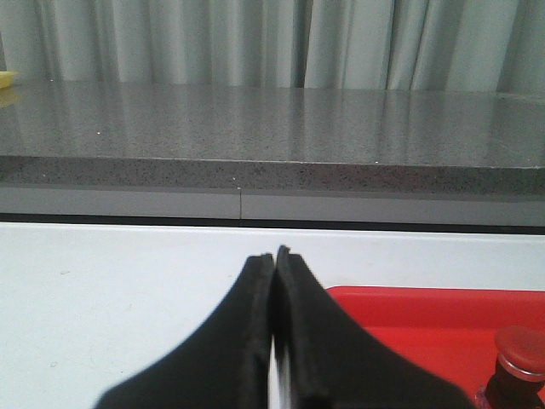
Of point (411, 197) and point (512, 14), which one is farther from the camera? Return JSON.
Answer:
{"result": "point (512, 14)"}
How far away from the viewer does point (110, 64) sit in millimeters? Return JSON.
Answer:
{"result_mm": 1145}
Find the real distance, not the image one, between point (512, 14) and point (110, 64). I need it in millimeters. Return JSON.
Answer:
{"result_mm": 1052}
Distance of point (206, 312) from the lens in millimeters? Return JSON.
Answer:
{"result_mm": 408}
